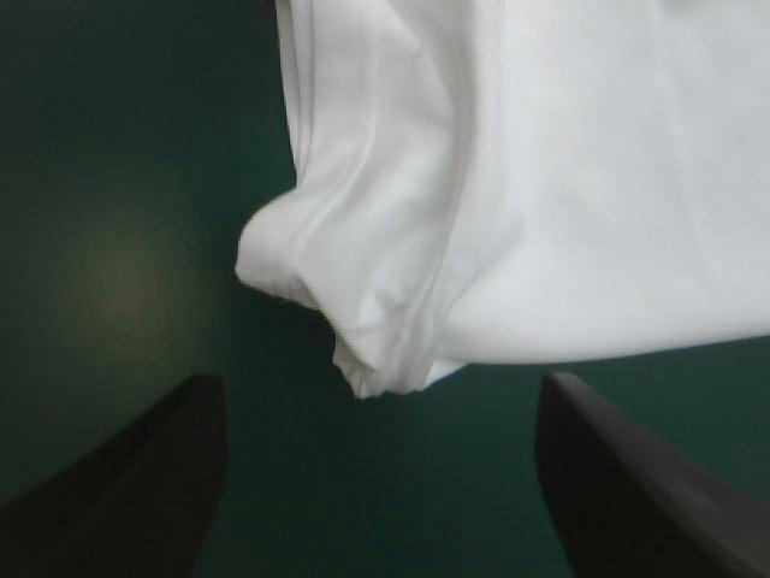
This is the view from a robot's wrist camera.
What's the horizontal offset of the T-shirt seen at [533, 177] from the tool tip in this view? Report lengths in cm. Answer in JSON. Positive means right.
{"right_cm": 5.8}
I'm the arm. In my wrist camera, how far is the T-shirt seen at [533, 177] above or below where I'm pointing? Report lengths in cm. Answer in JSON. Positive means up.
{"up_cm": 2.1}
